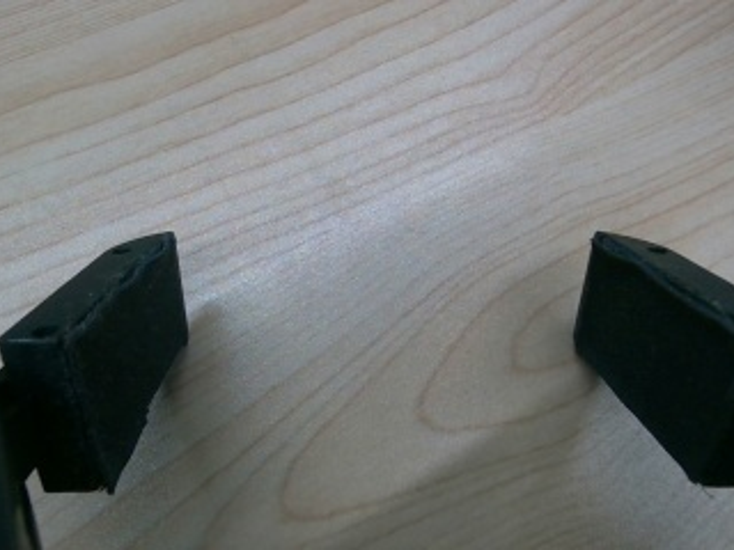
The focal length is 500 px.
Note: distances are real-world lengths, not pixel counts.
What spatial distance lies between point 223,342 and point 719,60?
0.495ft

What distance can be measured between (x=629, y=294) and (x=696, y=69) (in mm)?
97

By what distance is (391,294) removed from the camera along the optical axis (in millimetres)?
108

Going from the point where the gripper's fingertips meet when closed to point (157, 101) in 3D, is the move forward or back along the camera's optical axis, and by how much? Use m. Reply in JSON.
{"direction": "forward", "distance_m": 0.018}

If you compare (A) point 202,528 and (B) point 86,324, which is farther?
(A) point 202,528

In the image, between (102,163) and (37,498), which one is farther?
(102,163)

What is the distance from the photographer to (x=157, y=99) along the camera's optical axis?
4.96 inches

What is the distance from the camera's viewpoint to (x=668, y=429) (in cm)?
7.2

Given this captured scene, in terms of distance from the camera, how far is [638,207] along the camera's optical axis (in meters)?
0.120

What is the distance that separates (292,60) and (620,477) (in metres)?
0.124

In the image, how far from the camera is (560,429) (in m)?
0.098

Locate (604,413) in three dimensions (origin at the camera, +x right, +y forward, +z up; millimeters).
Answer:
(47, 100, -27)

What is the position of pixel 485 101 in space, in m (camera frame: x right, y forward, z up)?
(0.031, 0.130, 0.045)

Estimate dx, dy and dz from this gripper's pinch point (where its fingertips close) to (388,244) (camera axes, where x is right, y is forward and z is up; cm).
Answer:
(0.4, 0.5, 0.2)

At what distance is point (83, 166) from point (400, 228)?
0.078 metres

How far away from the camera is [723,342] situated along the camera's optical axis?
2.43 inches

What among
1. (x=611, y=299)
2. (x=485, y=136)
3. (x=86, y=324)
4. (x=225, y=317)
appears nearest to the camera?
(x=86, y=324)

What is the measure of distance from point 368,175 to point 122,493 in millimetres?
84

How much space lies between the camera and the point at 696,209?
4.73 inches

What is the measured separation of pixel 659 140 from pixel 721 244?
0.098 feet

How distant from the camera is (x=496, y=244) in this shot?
0.374ft

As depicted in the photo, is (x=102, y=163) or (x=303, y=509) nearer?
(x=303, y=509)

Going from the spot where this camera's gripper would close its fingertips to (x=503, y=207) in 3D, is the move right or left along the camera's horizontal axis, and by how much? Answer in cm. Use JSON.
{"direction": "right", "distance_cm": 3.1}

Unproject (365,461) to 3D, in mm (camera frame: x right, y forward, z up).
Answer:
(0, 94, -35)

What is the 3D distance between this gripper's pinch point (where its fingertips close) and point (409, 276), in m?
0.010

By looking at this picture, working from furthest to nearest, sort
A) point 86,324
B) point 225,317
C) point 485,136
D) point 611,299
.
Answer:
point 485,136 → point 225,317 → point 611,299 → point 86,324

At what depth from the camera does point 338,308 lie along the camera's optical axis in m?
0.106
